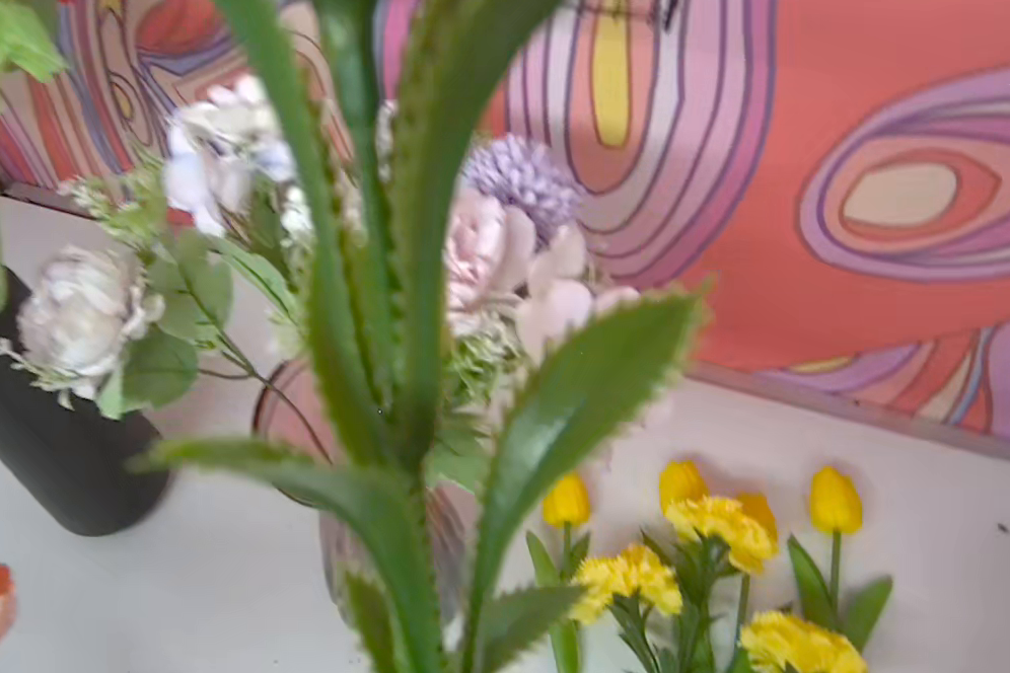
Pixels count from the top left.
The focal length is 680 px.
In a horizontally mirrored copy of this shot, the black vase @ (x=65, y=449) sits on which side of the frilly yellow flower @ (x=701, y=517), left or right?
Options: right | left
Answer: right
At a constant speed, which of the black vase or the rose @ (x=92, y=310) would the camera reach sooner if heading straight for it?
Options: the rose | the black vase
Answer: the rose
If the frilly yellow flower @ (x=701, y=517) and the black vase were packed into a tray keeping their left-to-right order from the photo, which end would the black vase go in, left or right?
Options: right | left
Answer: left
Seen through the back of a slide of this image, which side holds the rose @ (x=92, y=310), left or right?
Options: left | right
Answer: right
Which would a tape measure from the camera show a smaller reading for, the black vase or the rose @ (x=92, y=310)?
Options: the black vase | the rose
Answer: the rose
